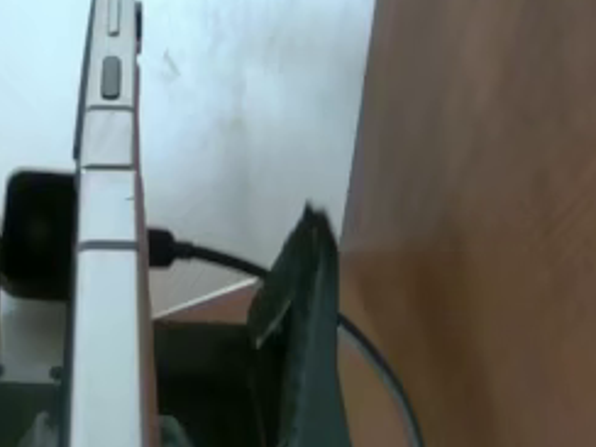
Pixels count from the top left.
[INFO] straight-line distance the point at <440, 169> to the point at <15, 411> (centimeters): 48
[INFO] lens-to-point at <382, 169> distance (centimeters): 80
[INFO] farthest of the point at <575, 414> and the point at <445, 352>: point at <445, 352>
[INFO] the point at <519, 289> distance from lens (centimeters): 59
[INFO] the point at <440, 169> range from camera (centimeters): 65
